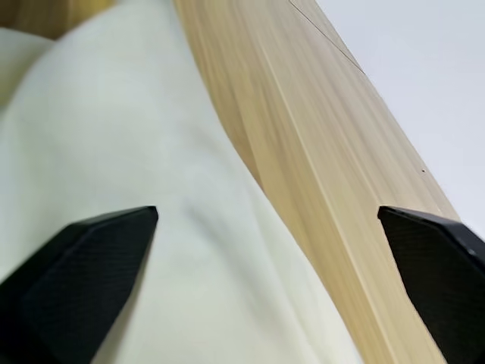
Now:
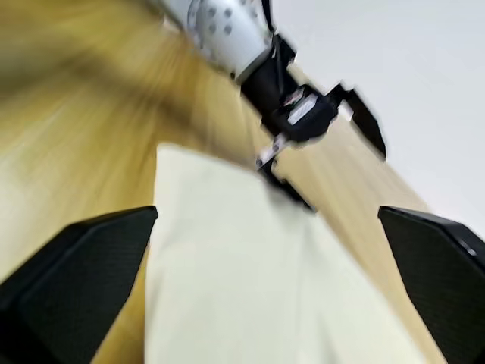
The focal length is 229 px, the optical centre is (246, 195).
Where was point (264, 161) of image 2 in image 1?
moved
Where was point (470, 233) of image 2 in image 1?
on the gripper
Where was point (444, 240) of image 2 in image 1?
on the gripper
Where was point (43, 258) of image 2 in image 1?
on the gripper
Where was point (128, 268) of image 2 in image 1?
on the gripper
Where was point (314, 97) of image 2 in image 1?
out of view
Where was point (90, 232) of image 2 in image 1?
on the gripper
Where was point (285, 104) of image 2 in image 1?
out of view
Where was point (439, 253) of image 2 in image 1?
on the gripper
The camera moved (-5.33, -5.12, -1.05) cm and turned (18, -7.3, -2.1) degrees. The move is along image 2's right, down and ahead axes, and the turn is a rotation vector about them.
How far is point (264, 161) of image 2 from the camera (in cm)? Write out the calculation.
Same point in image 1: it moved, so can't triangulate
Estimated depth ≈ 27.1 cm
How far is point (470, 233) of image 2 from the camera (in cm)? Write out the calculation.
Same point in image 1: it moves with the camera, so can't triangulate
Estimated depth ≈ 6.3 cm
